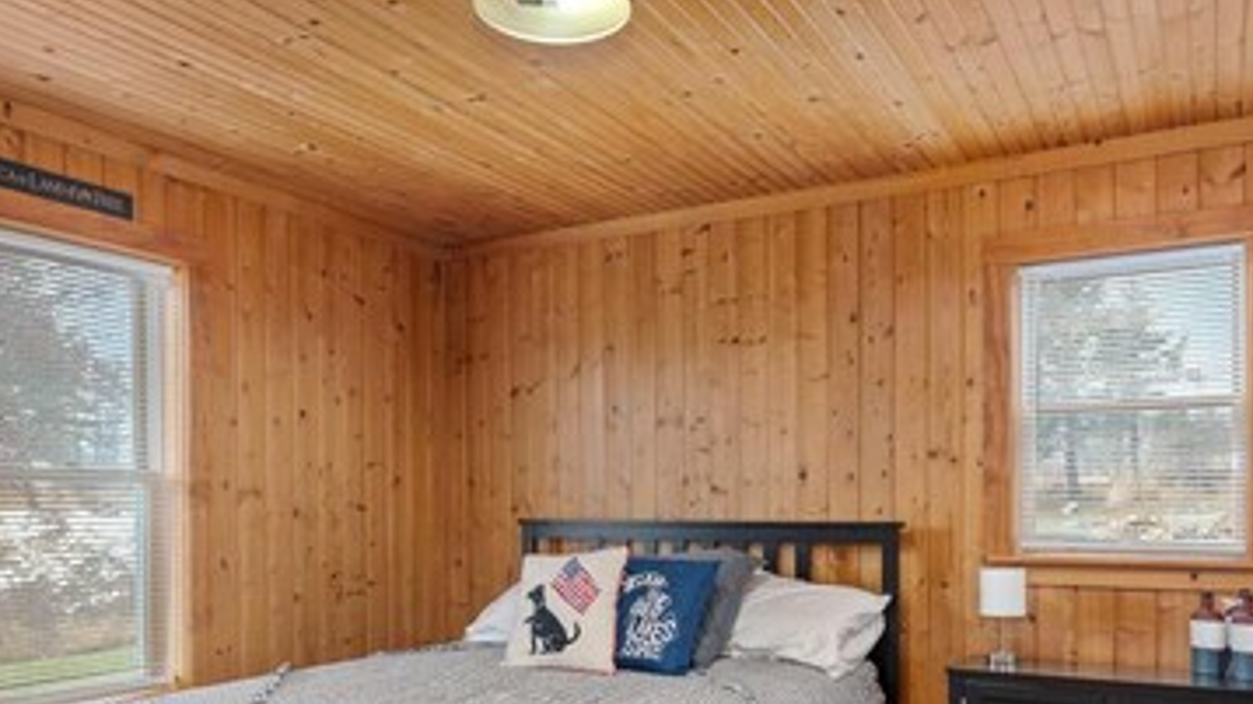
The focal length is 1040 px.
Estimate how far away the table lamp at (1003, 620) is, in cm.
342.8
